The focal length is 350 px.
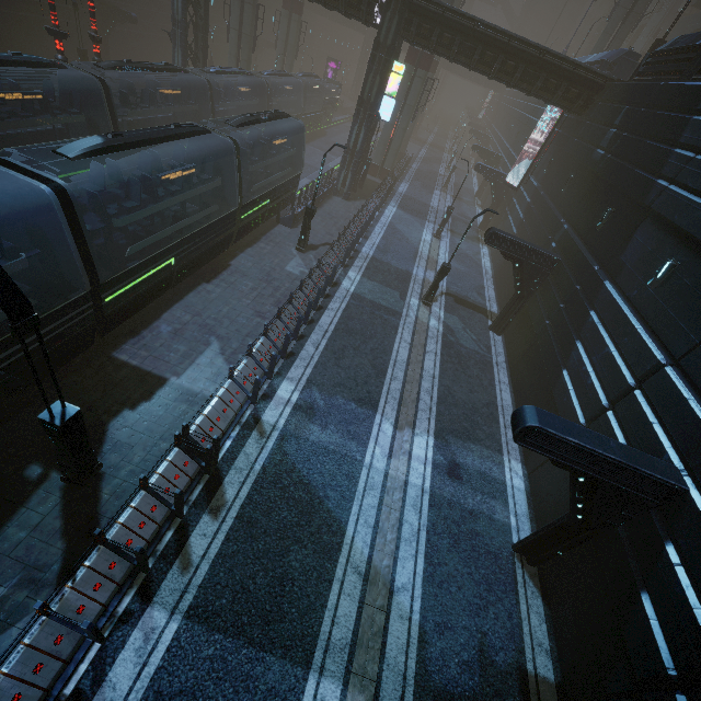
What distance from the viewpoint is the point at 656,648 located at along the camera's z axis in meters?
6.59

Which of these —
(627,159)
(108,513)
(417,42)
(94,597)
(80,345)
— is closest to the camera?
(94,597)

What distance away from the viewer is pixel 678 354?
8.90m

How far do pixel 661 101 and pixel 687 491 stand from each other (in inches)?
607

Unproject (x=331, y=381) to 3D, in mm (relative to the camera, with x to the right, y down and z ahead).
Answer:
(-715, 1165, 13078)

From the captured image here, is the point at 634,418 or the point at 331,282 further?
the point at 331,282

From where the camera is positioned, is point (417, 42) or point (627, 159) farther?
point (417, 42)

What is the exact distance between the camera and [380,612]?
820cm

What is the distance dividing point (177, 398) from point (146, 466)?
224cm

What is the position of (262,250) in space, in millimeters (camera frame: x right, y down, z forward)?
(-4603, -5232, 18297)

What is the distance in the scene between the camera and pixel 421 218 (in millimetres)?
30266

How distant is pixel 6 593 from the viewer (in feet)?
21.6

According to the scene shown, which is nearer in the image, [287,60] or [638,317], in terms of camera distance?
[638,317]

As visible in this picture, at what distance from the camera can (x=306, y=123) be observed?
3838cm

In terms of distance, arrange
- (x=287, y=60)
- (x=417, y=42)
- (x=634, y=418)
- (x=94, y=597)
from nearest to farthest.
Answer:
(x=94, y=597), (x=634, y=418), (x=417, y=42), (x=287, y=60)

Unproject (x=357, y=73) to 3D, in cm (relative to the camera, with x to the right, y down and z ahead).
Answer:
(136, -5302, 6719)

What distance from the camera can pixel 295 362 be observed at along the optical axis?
13227 mm

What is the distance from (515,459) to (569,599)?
4758 millimetres

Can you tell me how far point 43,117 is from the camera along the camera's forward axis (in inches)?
570

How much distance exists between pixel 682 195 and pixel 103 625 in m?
18.3

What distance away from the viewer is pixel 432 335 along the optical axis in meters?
17.5

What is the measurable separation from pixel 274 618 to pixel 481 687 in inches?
192

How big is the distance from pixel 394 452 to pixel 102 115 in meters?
19.4
